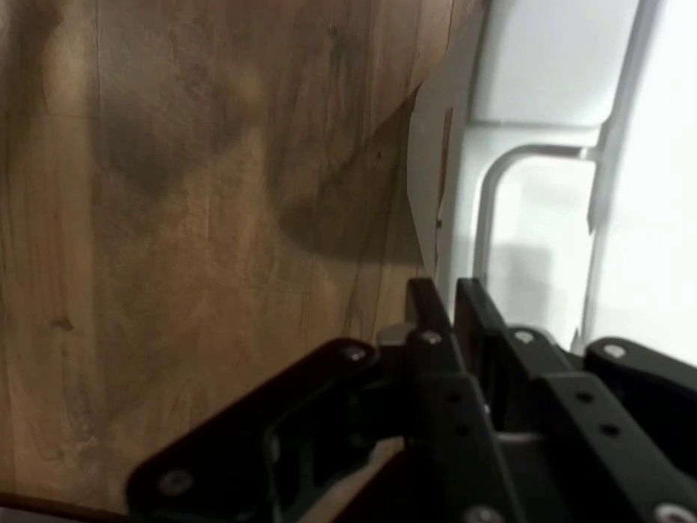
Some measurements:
Give me the depth of the point @ 541,226. A rough figure will do. Tell me briefly.
It's about 7 inches away.
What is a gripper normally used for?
It is used for grasping and holding objects.
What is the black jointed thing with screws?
A robotic gripper
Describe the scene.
A black gripper with metal screws reaches up from the bottom of the view. Behind it on the left is a brown wood-look surface with soft shadows on it. On the right is a white object with recessed sections and rounded edges.
